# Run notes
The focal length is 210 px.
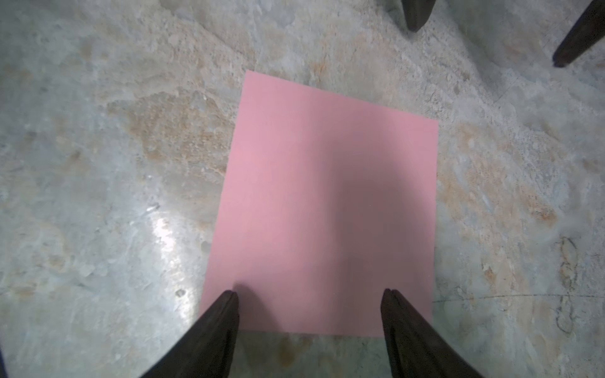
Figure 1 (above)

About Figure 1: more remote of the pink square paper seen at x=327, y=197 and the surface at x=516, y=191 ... The surface at x=516, y=191
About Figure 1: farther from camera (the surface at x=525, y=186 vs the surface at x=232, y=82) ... The surface at x=525, y=186
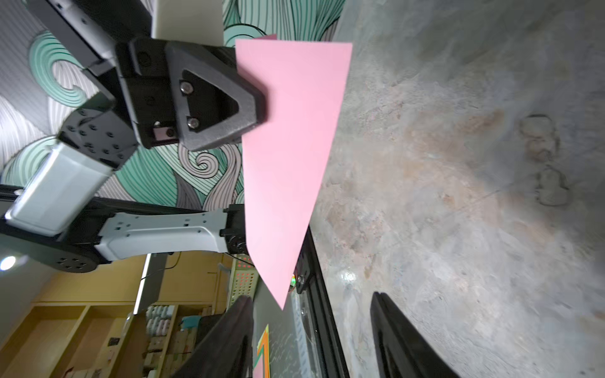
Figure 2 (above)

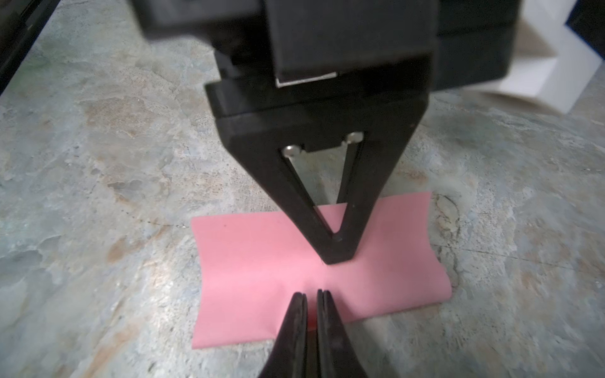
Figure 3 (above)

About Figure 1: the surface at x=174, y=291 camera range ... 97 mm
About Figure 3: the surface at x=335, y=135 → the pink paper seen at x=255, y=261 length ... 75 mm
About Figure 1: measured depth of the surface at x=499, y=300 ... 129 mm
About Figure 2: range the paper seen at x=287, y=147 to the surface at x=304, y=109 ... 21 mm
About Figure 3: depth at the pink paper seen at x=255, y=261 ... 108 mm
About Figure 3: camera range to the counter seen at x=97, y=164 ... 146 mm
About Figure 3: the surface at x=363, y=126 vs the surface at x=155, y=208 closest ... The surface at x=363, y=126
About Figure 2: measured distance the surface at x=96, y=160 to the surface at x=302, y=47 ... 277 mm
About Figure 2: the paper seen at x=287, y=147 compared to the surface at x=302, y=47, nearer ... The surface at x=302, y=47
